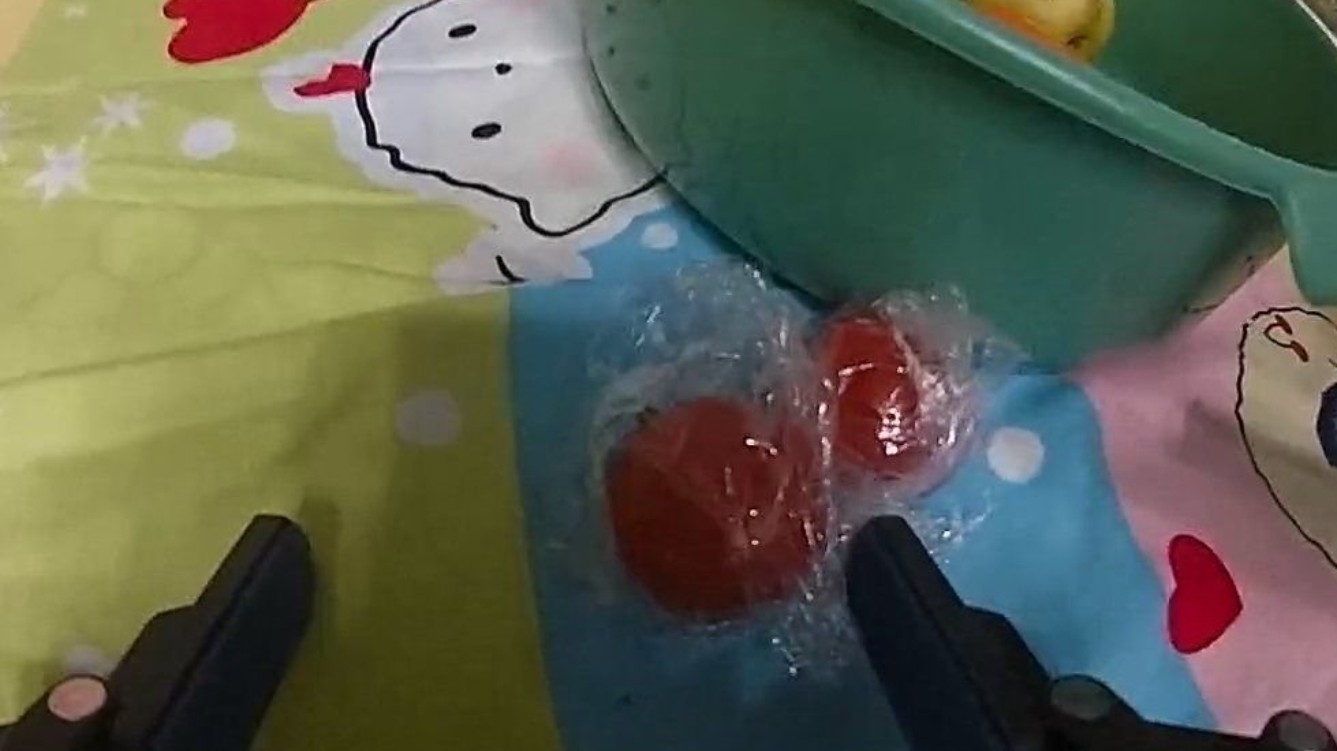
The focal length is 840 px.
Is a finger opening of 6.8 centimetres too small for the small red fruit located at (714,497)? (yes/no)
no
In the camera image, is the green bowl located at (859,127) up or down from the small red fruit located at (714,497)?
up
